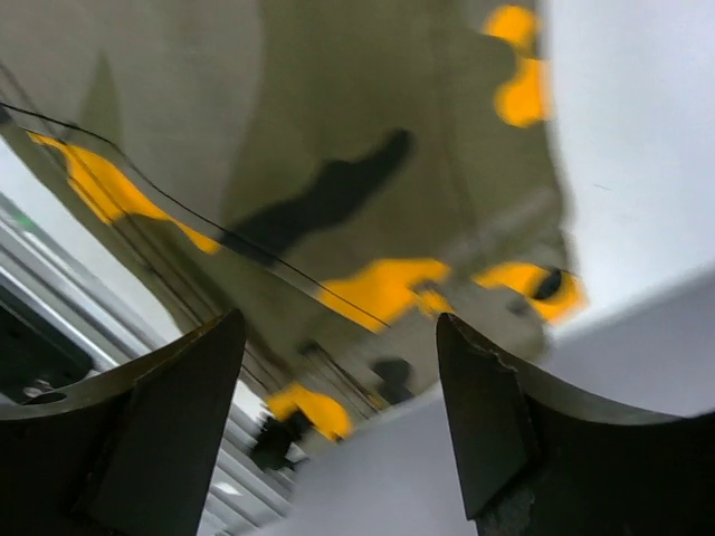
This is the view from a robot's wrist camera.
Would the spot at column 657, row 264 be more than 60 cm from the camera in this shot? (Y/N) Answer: N
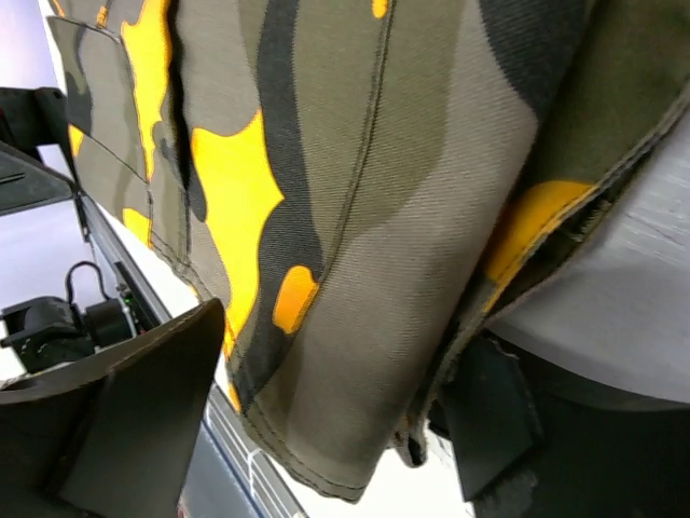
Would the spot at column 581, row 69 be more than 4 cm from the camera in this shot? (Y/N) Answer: Y
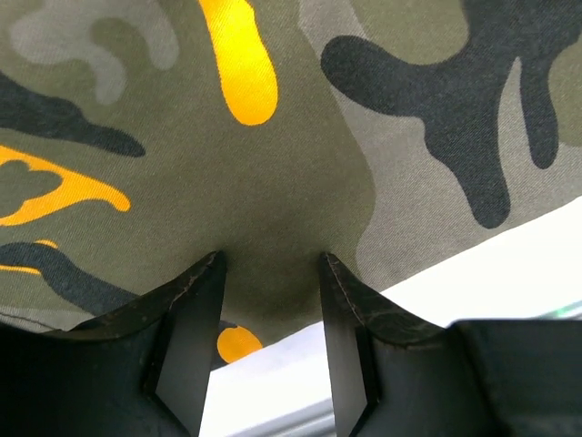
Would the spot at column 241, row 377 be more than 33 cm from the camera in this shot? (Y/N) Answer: N
